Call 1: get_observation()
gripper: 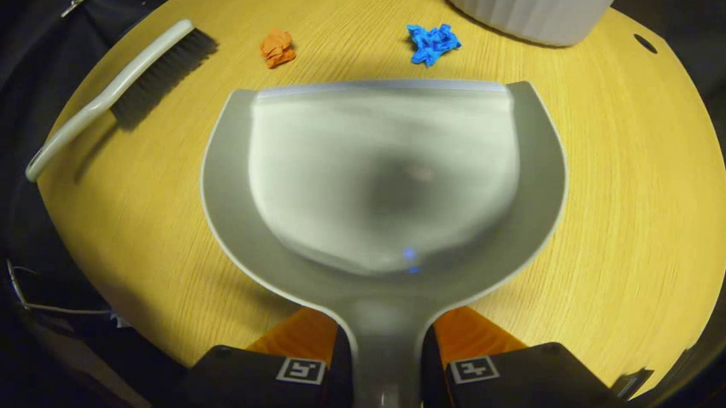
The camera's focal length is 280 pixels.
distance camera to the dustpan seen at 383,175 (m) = 0.164
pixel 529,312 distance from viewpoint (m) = 0.133
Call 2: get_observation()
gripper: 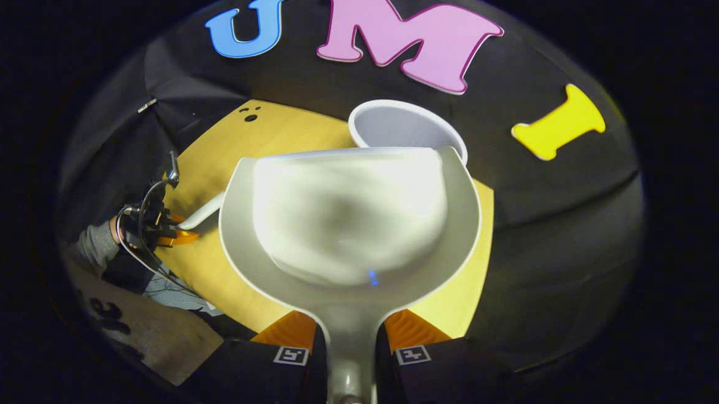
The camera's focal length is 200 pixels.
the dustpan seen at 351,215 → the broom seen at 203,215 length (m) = 0.393
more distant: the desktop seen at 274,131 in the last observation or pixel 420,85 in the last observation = desktop seen at 274,131 in the last observation
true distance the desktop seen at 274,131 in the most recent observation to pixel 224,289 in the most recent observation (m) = 0.588
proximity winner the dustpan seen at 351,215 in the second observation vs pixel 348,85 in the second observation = dustpan seen at 351,215 in the second observation
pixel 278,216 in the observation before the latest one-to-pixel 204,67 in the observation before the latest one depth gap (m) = 0.051
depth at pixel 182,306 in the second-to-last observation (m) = 0.152
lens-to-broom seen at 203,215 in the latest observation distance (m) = 0.346
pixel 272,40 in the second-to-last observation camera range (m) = 0.190
